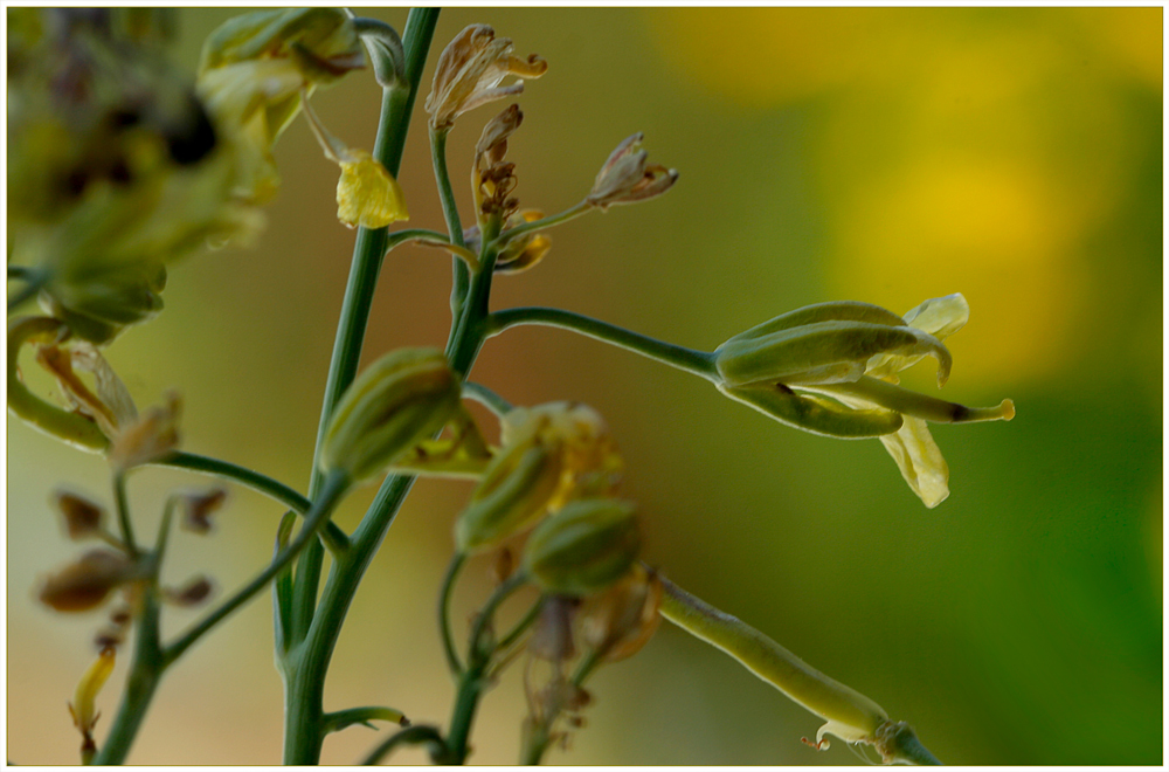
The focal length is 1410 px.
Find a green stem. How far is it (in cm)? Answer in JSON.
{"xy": [361, 289], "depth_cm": 7.6}
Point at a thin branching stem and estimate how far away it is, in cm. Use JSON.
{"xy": [608, 335], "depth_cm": 7.2}
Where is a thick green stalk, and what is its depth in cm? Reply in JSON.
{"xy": [339, 377], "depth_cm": 7.5}
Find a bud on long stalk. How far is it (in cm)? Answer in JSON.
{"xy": [389, 412], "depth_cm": 6.1}
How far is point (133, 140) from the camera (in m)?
0.056
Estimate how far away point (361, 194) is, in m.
0.071
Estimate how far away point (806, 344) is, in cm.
7.2
